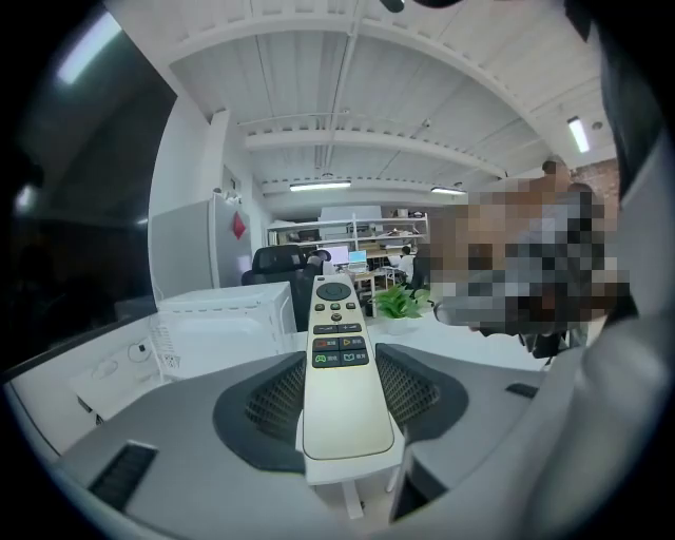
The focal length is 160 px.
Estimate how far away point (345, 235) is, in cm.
392.6
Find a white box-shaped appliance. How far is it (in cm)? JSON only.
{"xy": [209, 330], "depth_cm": 30.6}
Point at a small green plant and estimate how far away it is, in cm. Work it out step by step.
Location: (394, 303)
Edges: (375, 301), (425, 301)
Span in the image = 425 - 375 = 50 px
Actual span ≈ 19.7 cm
Distance = focal length × actual span / span in the image = 160 × 19.7 / 50 = 63.0 cm
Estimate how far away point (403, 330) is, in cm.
62.1
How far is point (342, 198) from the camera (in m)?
3.882
